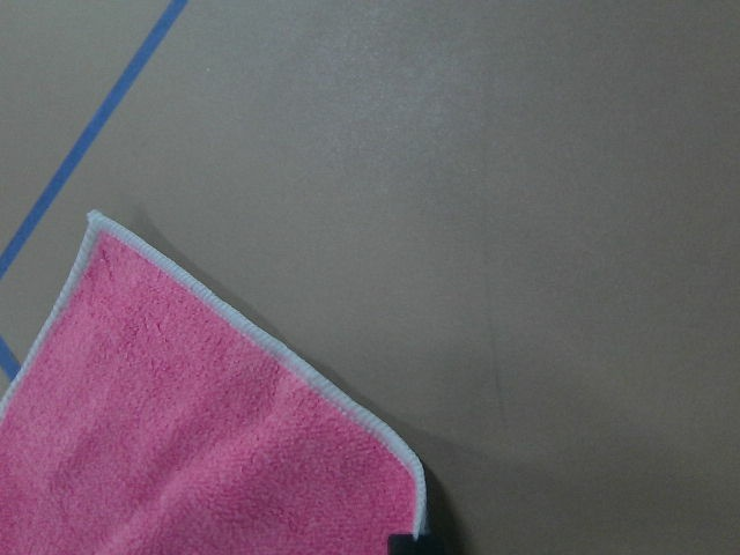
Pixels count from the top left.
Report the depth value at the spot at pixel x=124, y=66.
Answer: 281 millimeters.
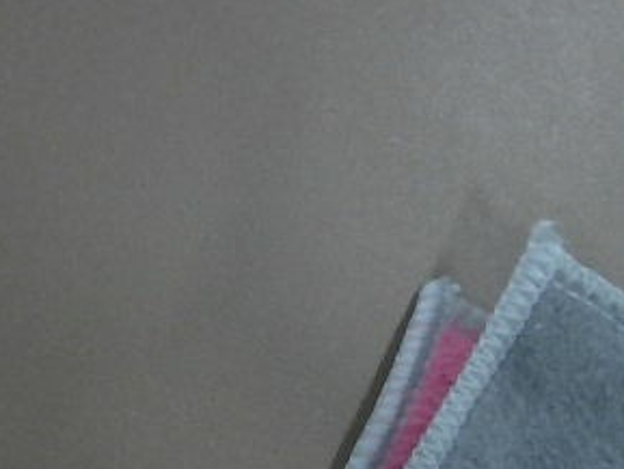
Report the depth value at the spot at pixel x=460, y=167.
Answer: 202 millimeters.
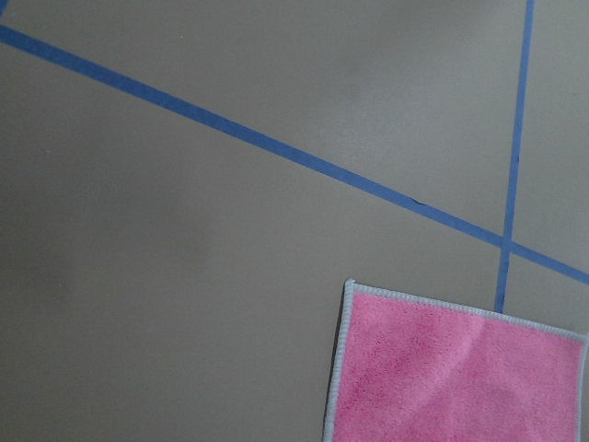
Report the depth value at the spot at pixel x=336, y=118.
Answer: 319 millimeters.
